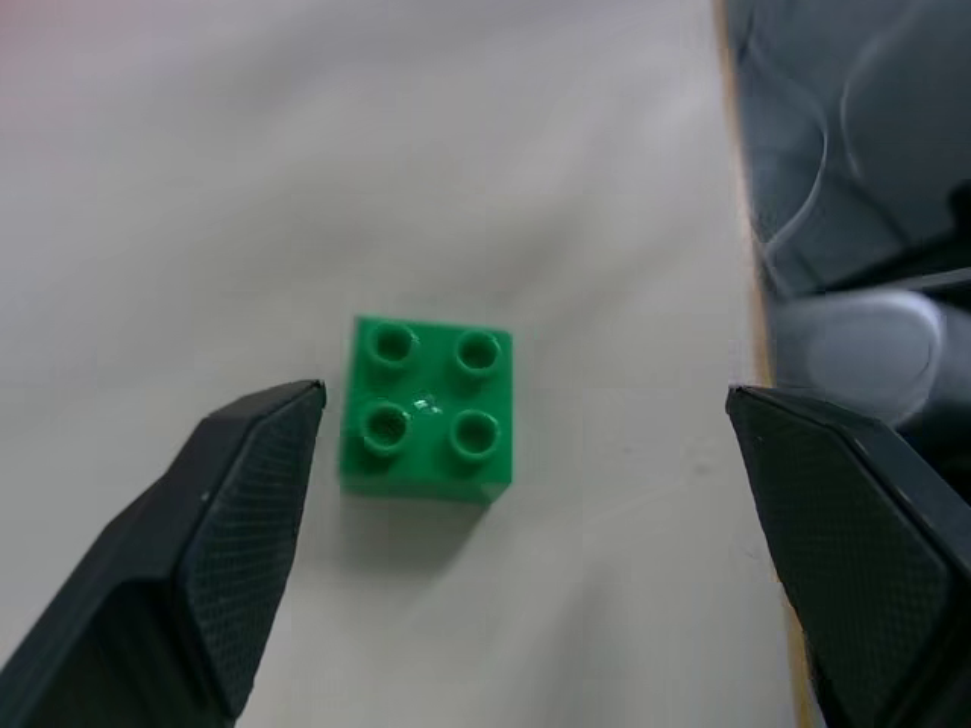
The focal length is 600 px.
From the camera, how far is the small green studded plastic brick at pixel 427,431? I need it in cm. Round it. 11 centimeters
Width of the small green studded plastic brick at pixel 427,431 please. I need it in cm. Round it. 3 centimeters
